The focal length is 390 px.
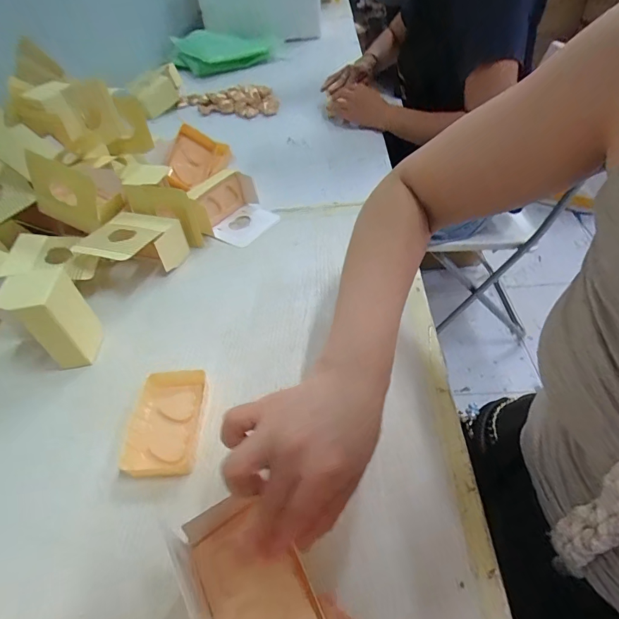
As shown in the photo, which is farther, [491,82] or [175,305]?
[491,82]

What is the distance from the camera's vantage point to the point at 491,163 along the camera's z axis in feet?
1.027

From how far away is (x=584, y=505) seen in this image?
0.905 feet

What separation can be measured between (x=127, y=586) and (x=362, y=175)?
65.8 centimetres

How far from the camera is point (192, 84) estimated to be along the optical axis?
1272 millimetres

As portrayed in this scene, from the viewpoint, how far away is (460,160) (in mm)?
328

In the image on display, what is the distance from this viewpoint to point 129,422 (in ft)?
1.233

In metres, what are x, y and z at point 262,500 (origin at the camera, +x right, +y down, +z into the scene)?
(-0.030, 0.121, 0.250)

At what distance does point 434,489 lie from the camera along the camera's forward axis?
0.317 meters

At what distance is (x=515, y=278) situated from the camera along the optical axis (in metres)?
1.461

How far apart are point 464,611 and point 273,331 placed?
0.988 ft

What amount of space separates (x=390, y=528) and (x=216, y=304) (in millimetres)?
319

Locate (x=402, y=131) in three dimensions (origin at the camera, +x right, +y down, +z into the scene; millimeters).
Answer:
(183, -348, 771)

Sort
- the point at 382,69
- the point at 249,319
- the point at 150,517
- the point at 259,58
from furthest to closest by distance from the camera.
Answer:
1. the point at 259,58
2. the point at 382,69
3. the point at 249,319
4. the point at 150,517

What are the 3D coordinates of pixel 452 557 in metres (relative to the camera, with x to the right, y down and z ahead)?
(0.103, 0.178, 0.283)

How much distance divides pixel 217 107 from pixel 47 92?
1.590 feet

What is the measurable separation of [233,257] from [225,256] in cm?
1.3

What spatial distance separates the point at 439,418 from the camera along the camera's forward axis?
36.2 centimetres

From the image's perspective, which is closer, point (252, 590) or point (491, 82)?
point (252, 590)

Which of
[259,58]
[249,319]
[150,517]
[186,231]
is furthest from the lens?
[259,58]

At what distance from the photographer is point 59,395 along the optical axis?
424 millimetres

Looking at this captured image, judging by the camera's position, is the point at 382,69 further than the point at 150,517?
Yes

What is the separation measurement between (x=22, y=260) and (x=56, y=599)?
0.408 m
